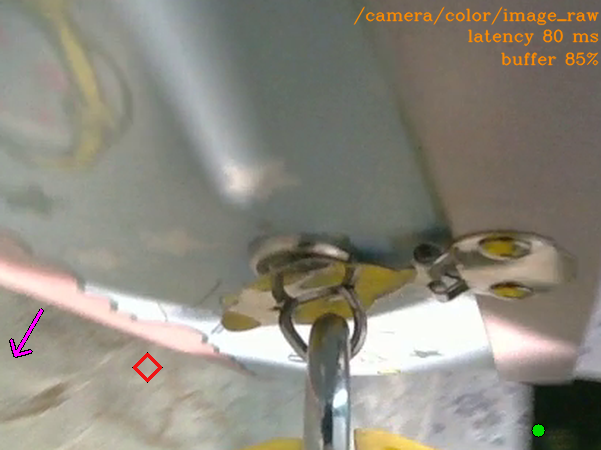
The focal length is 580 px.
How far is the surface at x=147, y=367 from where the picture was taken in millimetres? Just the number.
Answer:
160
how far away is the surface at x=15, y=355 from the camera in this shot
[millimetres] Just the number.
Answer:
121
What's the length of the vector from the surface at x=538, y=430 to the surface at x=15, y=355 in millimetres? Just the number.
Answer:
146
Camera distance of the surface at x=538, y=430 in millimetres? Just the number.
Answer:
170
